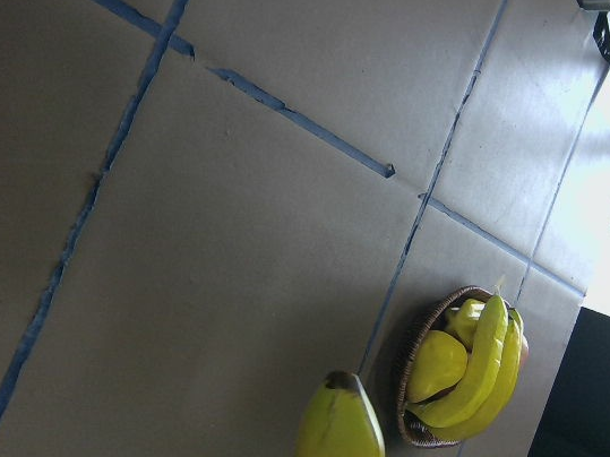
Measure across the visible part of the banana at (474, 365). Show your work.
True span ≈ 16.2 cm
Edges: (429, 425), (507, 323)
Span in pixels = √((507 - 429)² + (425 - 323)²) = 128 px
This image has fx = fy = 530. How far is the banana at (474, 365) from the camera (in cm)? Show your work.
Distance = focal length × true span / span in pixels = 530 × 16.2 / 128 = 67.1 cm
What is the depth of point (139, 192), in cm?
38.1
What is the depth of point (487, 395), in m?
0.650
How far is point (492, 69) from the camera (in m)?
0.696
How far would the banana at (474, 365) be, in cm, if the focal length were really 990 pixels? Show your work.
Distance = focal length × true span / span in pixels = 990 × 16.2 / 128 = 125.3 cm
